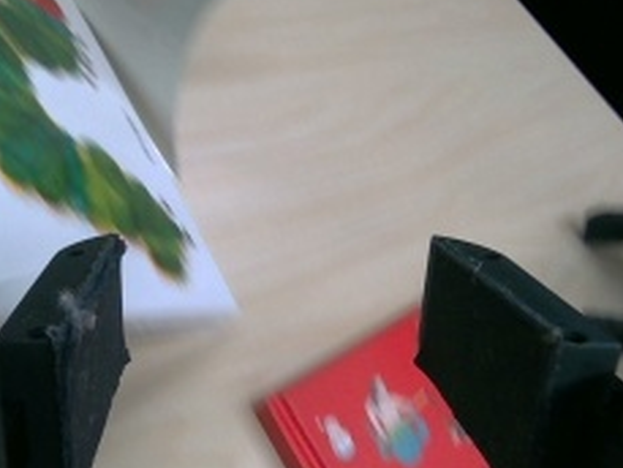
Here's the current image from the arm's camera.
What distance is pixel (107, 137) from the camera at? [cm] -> roughly 21.2 cm
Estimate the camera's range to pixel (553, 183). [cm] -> roughly 41.7 cm
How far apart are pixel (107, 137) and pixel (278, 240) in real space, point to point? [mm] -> roughly 92 mm
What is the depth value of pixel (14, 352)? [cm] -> roughly 6.4 cm
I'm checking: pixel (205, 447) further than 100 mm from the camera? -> yes
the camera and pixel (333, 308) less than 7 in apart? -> no
